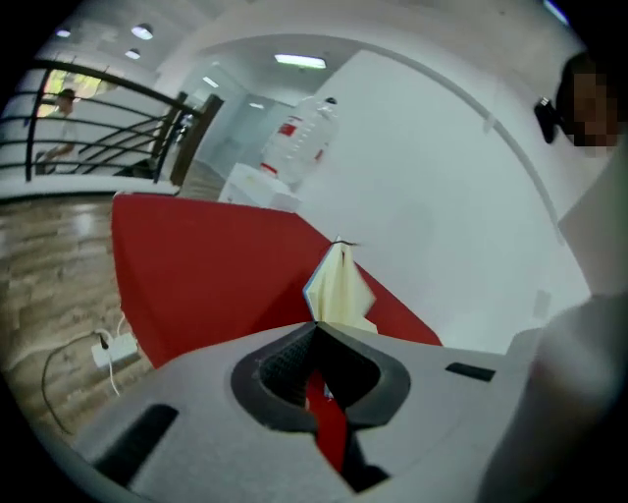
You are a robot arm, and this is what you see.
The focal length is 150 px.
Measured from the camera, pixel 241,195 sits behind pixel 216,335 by 501 mm.
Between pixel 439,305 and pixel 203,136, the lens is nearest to pixel 439,305.
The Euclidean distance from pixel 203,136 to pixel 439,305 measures 2677 mm.
